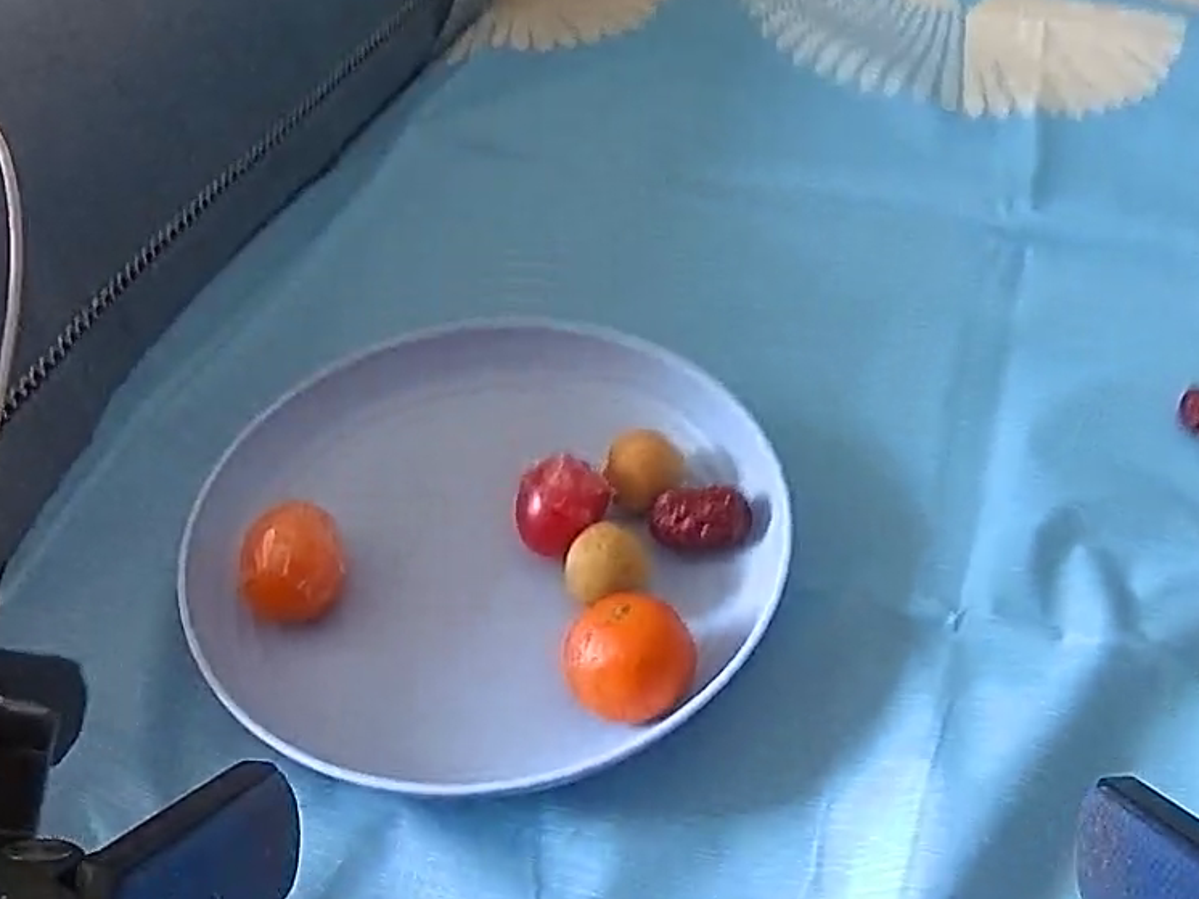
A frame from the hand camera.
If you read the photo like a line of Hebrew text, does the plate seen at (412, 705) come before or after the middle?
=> after
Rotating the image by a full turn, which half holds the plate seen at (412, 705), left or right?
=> left
